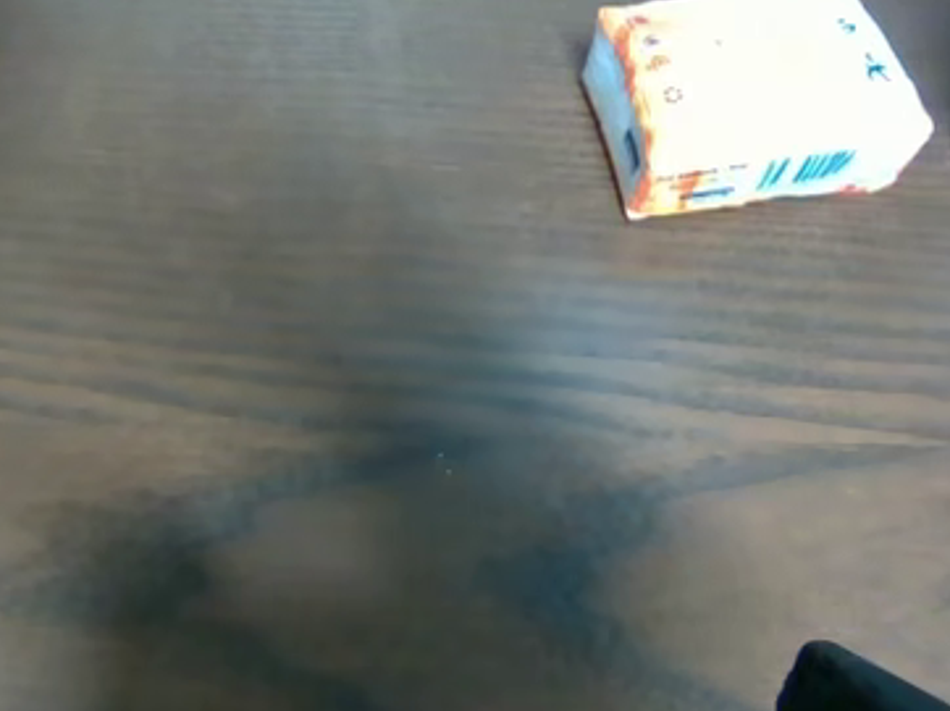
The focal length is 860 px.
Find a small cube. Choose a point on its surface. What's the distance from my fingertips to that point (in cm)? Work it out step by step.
Where the fingertips would meet: at (353, 688), depth ≈ 9.5 cm
Small cube: at (751, 87), depth ≈ 20.9 cm
Ahead = object depth − fingertip depth = 20.9 − 9.5 = 11.4 cm
Right of the fingertips ≈ 9.7 cm
Down from the fingertips ≈ -10.8 cm
Straight-line distance = √(ahead² + right² + down²) = √(11.4² + 9.7² + (-10.8)²) = 18.5 cm
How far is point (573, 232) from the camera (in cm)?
22.5
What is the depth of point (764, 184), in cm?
21.8
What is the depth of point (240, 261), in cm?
22.2
